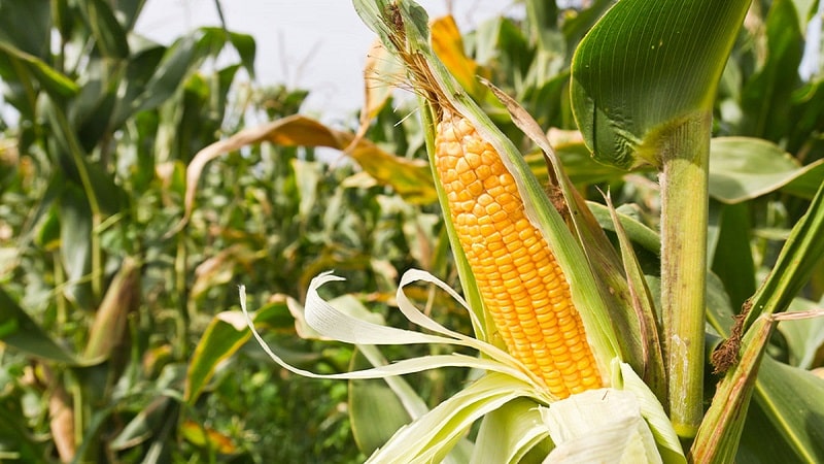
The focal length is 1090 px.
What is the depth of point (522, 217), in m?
0.560
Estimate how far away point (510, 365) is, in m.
0.576
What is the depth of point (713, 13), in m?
0.513
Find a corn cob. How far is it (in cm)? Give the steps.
Pixel: (513, 262)
Endpoints: (443, 111), (575, 392)
Size in pixels = sqrt((575 - 443)^2 + (392 - 111)^2) = 310 px
Real size: about 16.0 cm
Depth = focal length * real size / size in pixels = 1090 * 16.0 / 310 = 56.3 cm
